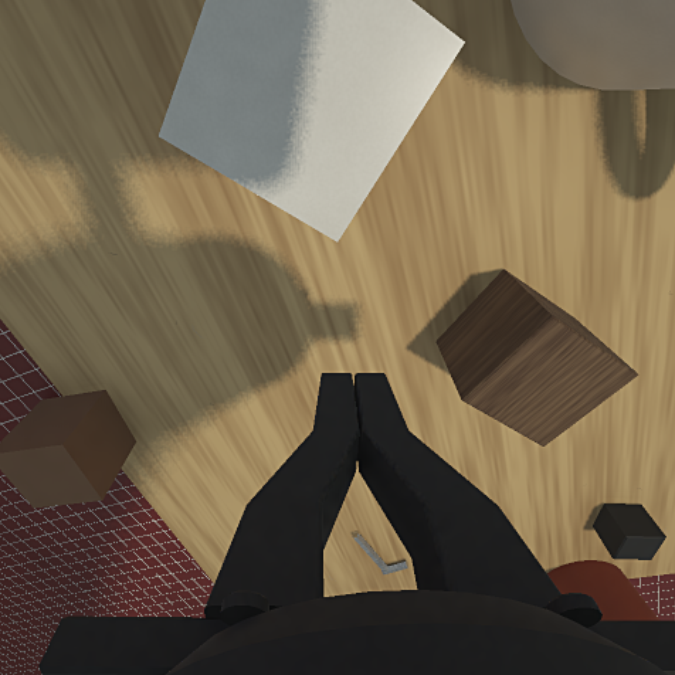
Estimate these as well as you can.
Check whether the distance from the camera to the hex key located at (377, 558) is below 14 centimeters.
no
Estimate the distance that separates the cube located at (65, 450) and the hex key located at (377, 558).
18.3 centimeters
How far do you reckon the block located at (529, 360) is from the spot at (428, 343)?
4.7 centimeters
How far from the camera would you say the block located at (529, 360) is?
12.6 centimeters
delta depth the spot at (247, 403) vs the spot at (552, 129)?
5.7 centimeters
